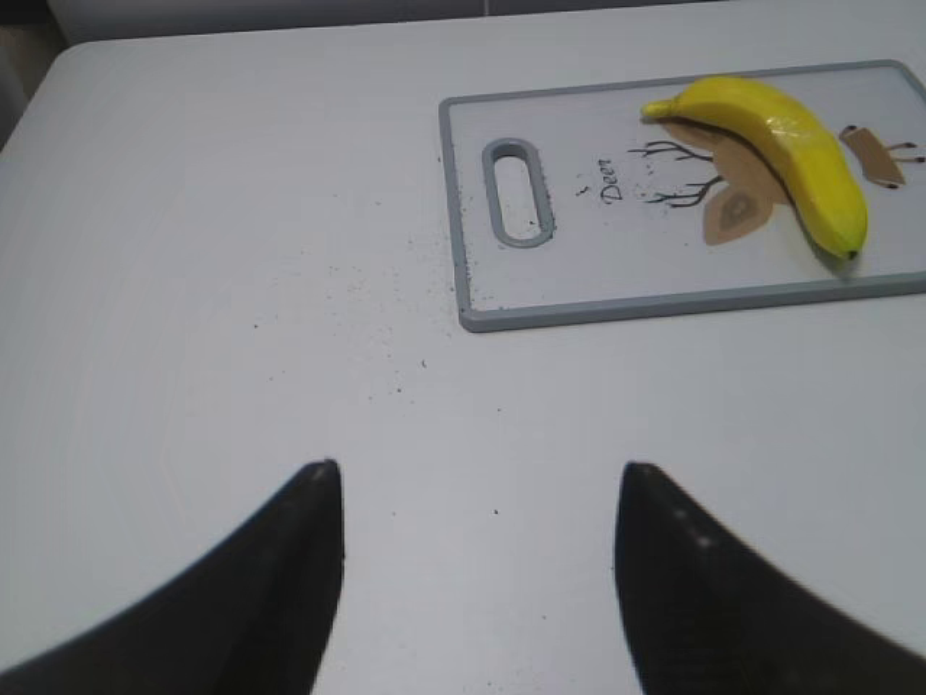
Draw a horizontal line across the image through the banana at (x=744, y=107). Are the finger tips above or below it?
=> below
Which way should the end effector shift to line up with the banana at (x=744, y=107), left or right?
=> right
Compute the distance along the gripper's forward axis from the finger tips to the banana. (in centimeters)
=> 39.7
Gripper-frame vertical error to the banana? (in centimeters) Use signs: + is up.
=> 4.3
